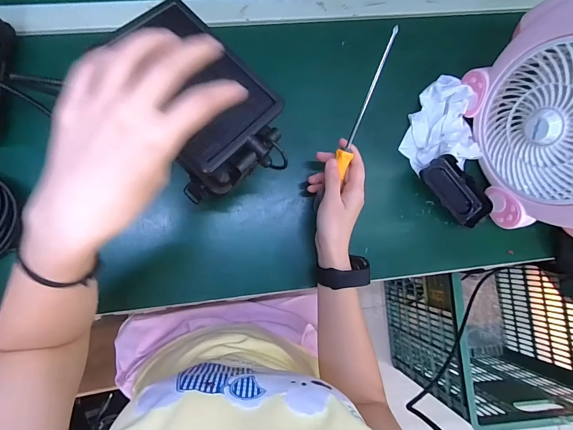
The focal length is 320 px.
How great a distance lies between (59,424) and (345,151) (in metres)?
0.406

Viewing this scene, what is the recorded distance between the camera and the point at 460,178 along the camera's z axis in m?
0.487

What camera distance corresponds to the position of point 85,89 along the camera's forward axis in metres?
0.195

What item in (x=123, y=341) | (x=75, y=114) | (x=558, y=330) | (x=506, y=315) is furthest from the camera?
(x=506, y=315)

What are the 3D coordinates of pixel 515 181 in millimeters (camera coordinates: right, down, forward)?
(303, -44, 460)

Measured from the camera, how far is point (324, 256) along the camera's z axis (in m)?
0.424

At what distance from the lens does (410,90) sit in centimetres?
51.9

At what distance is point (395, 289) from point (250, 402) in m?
0.993

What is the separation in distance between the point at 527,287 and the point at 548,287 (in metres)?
0.067

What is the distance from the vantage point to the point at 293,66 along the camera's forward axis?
516mm

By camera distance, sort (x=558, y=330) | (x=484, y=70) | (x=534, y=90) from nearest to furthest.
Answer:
(x=534, y=90), (x=484, y=70), (x=558, y=330)

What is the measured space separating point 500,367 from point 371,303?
0.454 m

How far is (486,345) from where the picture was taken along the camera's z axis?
1.184m

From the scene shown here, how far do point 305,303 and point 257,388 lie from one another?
12.21 inches

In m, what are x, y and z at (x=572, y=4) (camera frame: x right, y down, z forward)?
(0.302, -0.225, 0.374)

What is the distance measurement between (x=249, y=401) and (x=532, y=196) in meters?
0.426

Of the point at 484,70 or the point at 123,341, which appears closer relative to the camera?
the point at 484,70

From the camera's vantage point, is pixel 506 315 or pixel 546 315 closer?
pixel 546 315

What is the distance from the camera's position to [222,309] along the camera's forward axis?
57.8 centimetres

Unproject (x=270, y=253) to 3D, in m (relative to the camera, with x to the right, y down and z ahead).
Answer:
(-0.024, 0.054, 0.458)

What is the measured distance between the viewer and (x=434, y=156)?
0.491m

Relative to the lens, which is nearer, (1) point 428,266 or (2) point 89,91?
(2) point 89,91

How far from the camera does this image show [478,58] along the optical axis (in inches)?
19.92
